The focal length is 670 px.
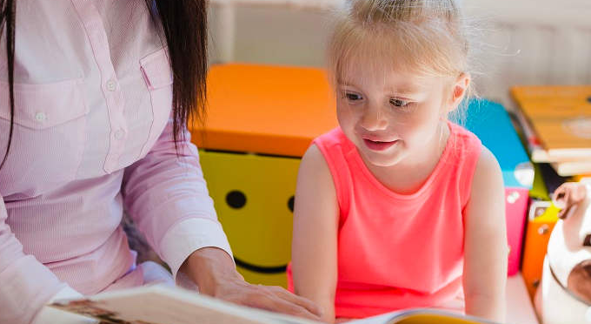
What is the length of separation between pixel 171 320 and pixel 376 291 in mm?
517

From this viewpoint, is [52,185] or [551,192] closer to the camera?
[52,185]

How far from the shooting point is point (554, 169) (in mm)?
1327

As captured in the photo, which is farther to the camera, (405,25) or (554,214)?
(554,214)

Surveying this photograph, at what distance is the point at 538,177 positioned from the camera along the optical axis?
1.30m

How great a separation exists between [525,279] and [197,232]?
2.44 ft

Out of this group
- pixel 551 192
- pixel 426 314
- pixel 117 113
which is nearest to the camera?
pixel 426 314

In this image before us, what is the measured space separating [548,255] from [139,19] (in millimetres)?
801

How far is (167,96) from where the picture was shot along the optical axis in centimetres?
87

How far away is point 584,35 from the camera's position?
1532 millimetres

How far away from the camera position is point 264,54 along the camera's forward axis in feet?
5.73

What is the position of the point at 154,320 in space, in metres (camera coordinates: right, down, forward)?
(-0.12, 0.14, 0.58)

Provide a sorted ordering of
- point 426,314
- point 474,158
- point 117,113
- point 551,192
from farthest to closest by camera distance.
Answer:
point 551,192 > point 474,158 > point 117,113 > point 426,314

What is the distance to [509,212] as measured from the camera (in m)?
1.25

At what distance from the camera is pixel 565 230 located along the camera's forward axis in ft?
3.78

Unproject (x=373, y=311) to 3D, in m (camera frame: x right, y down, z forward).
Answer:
(0.12, 0.23, 1.02)

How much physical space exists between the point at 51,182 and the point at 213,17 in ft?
3.14

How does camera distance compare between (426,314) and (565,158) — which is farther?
(565,158)

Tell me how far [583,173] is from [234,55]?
0.92 metres

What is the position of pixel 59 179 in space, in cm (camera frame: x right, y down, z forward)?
(-28, 2, 79)

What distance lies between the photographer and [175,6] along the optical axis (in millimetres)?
832

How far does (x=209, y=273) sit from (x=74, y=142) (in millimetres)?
220

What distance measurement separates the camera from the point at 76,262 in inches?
33.7
